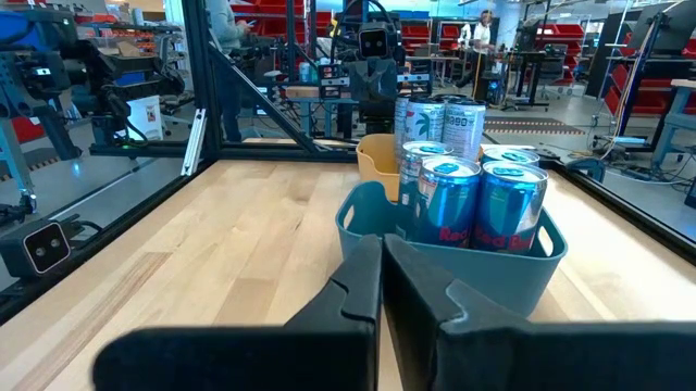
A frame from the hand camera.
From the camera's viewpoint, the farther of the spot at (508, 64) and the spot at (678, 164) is the spot at (508, 64).
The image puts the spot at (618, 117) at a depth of 11.9 feet.
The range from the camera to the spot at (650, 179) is 10.3 feet.
